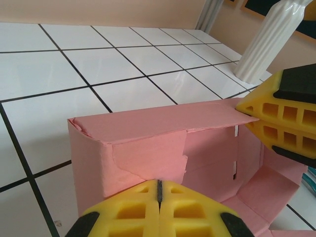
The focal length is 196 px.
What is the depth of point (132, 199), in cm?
7.2
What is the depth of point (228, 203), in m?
0.193
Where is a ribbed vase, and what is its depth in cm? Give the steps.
Position in the image: (269, 41)
Opposite edges: (259, 28), (284, 45)
Apparent size = √((284 - 259)² + (45 - 28)²) = 30 px
Real size ≈ 5.8 cm
Depth = focal length · real size / apparent size = 196 · 5.8 / 30 = 37.9 cm
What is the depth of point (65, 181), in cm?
16.0
